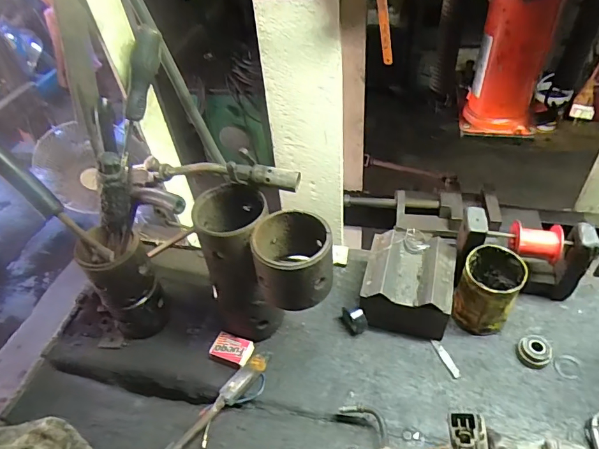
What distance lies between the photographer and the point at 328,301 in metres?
0.677

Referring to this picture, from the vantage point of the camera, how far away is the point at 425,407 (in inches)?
21.87

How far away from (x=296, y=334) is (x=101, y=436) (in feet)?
0.942

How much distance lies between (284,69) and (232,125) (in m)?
1.380

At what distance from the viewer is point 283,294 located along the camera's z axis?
48.8 cm

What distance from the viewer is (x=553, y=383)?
565 mm

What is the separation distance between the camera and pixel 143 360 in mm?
648

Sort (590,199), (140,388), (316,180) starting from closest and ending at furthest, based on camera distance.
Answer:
1. (140,388)
2. (316,180)
3. (590,199)

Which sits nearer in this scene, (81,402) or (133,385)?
(81,402)

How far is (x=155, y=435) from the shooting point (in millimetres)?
579

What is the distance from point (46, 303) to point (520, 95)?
1.873 m

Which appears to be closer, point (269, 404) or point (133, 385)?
point (269, 404)

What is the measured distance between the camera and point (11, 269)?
2386 millimetres

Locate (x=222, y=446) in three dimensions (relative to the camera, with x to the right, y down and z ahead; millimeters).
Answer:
(-97, 281, 550)

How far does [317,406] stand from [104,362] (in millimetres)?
327

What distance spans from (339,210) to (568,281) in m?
0.407

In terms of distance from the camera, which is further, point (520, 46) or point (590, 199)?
point (590, 199)

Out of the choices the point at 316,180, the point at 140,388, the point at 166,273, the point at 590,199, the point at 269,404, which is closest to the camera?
the point at 269,404

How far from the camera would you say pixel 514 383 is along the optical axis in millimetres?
571

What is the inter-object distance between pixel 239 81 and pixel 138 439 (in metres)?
1.598

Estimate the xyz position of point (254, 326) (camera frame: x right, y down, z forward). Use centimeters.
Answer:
(-6.3, 14.5, 61.7)

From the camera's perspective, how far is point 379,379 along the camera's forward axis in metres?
0.588

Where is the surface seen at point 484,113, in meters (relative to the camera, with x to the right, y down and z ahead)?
(0.328, -0.198, 0.773)
